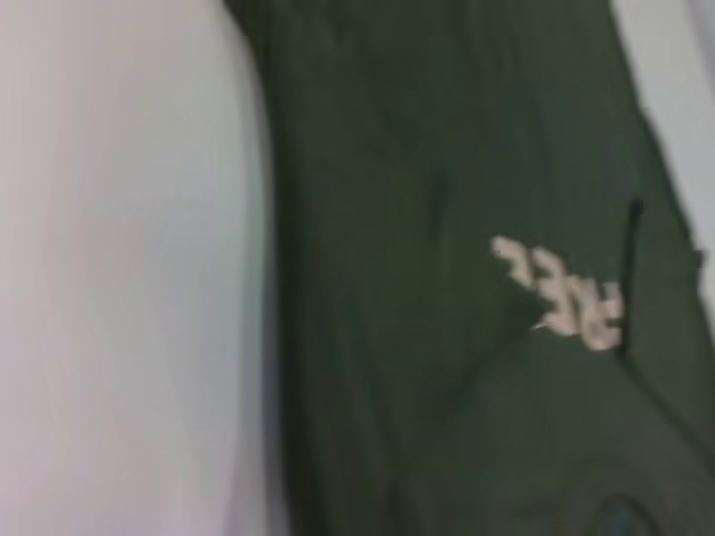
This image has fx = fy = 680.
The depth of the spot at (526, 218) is 16.4 inches.
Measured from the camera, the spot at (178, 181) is 9.5 inches away.
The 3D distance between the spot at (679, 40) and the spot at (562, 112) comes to 18.1 inches.
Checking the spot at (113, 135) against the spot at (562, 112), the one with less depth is the spot at (113, 135).
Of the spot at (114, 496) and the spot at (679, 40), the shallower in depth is the spot at (114, 496).
